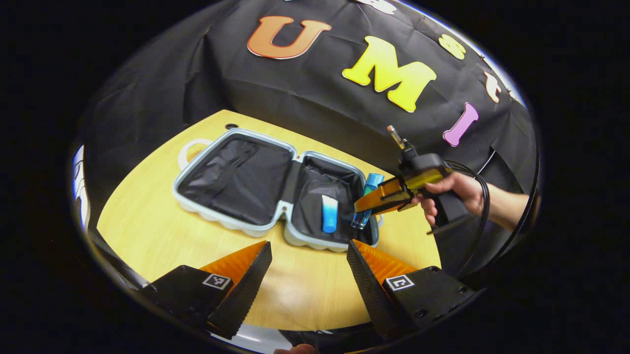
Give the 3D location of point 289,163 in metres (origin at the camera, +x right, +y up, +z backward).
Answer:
(-0.066, 0.044, -0.403)

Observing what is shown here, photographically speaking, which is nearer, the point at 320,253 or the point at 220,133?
the point at 320,253

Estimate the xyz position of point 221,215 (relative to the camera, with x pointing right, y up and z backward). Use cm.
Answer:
(-15.8, -7.1, -22.5)

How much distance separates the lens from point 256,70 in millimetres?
417

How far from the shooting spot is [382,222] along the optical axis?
42.4cm

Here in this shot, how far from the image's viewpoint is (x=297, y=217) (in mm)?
348

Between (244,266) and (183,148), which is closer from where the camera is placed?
(244,266)

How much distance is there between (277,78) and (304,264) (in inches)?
25.82

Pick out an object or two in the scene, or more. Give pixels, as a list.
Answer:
- wooden table (147,231)

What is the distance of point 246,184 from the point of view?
0.306 m

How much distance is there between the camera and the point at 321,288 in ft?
0.815

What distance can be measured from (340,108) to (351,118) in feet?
0.215

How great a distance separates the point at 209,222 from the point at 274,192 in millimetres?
155

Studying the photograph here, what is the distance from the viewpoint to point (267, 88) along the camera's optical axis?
48.2 cm

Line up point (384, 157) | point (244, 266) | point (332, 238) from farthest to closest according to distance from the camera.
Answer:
point (384, 157) > point (332, 238) > point (244, 266)

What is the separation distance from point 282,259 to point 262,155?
29.4cm

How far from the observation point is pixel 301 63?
1.343 ft

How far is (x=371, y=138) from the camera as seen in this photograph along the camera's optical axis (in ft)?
2.075
